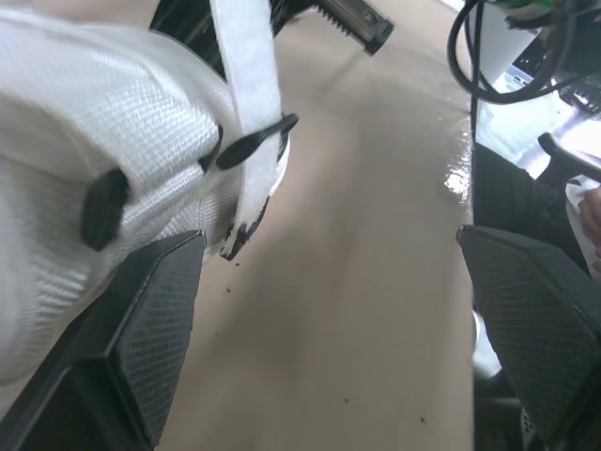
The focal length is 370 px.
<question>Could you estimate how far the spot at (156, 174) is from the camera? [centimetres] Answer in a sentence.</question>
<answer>The camera is separated from the spot at (156, 174) by 7 centimetres.</answer>
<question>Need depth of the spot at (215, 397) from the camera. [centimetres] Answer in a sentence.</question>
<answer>The depth of the spot at (215, 397) is 10 centimetres.</answer>
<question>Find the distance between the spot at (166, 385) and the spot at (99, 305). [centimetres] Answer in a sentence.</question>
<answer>Going straight from the spot at (166, 385) to the spot at (99, 305) covers 2 centimetres.</answer>
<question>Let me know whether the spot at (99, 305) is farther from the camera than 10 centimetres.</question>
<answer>No.</answer>
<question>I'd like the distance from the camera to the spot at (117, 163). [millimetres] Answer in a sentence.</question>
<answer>In this image, the depth of the spot at (117, 163) is roughly 62 millimetres.</answer>
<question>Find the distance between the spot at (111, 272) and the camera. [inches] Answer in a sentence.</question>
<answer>The camera is separated from the spot at (111, 272) by 3 inches.</answer>
